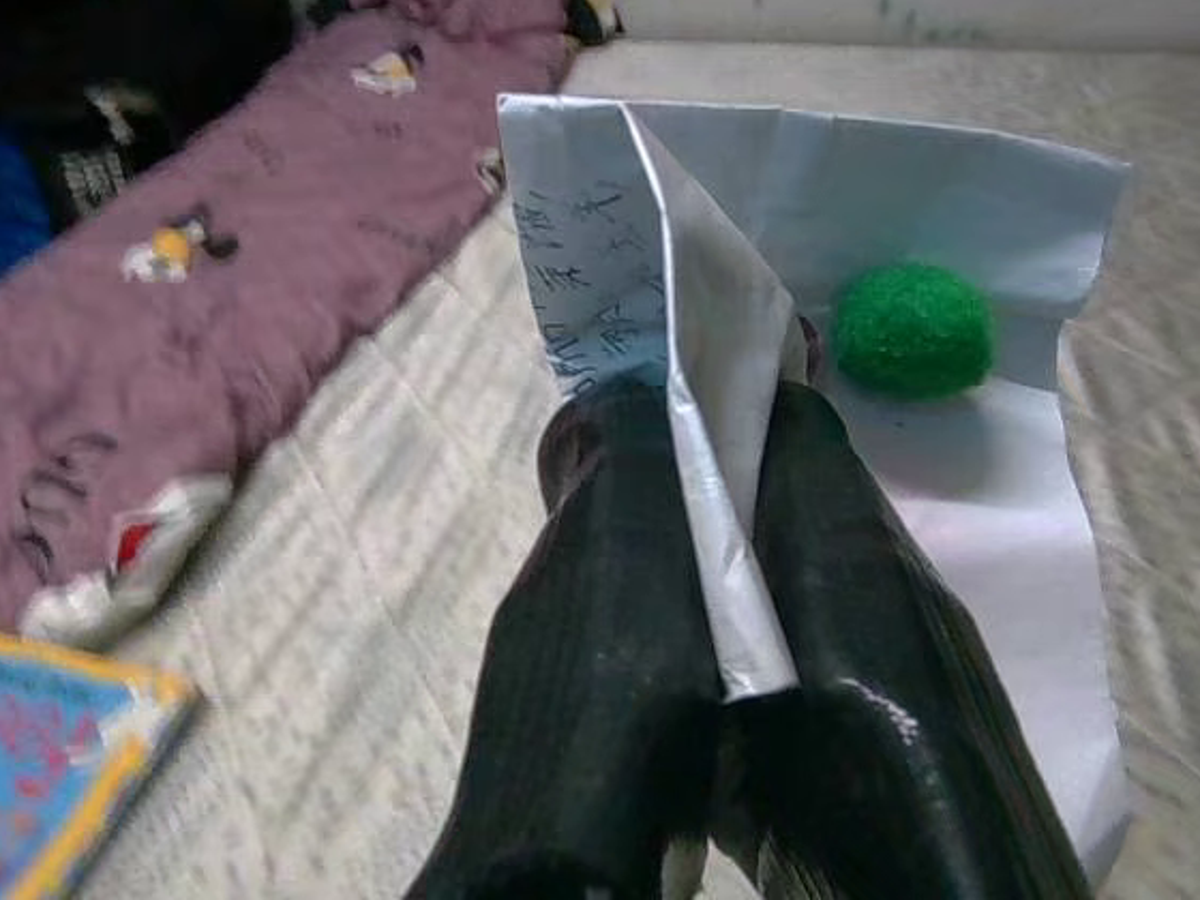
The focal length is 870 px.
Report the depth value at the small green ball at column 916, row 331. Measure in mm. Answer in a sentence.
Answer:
The z-distance from the camera to the small green ball at column 916, row 331 is 110 mm.
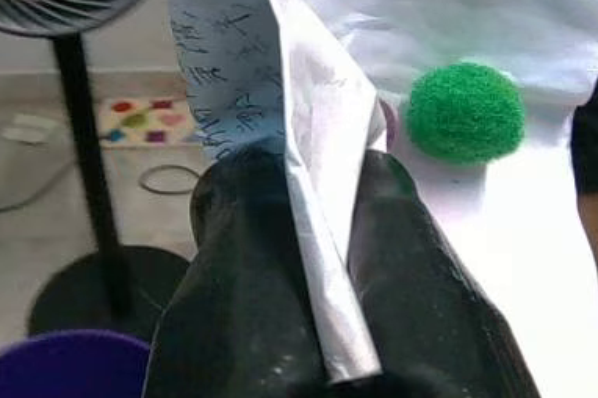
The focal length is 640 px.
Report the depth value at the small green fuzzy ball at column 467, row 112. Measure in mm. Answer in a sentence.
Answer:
The z-distance from the camera to the small green fuzzy ball at column 467, row 112 is 107 mm.
